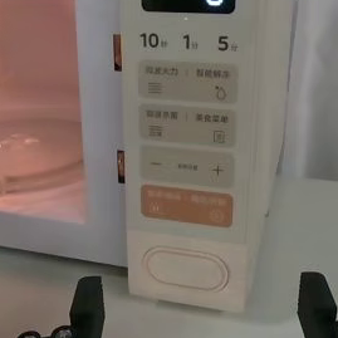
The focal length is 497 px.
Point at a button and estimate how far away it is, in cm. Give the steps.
Location: (185, 268)
Endpoints: (145, 263), (227, 274)
Apparent size = √((227 - 145)² + (274 - 263)²) = 83 px
Physical size ≈ 5.6 cm
Depth = focal length · physical size / apparent size = 497 · 5.6 / 83 = 33.5 cm
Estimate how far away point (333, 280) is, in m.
0.39
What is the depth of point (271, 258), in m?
0.41
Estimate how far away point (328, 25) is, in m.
0.60
